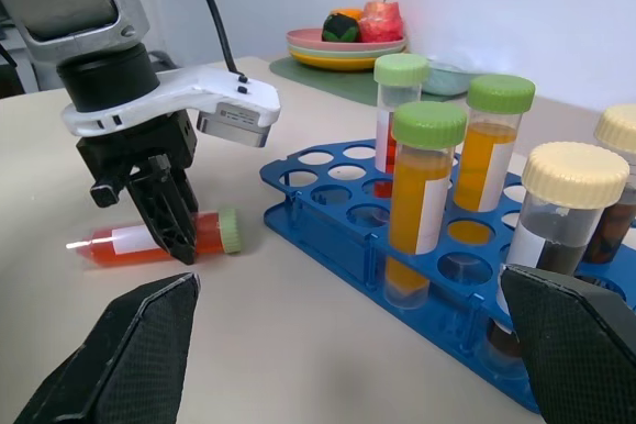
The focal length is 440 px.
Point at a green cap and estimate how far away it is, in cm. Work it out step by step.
Location: (494, 93)
Opposite edges: (468, 94), (534, 94)
Size in the image = 534 − 468 = 66 px
Physical size ≈ 3.6 cm
Distance = focal length × physical size ÷ size in the image = 440 × 3.6 ÷ 66 = 24.0 cm
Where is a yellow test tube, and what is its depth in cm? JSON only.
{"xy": [428, 129], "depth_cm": 20.2}
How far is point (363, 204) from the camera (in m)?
0.28
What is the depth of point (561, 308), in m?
0.08
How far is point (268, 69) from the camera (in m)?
0.74
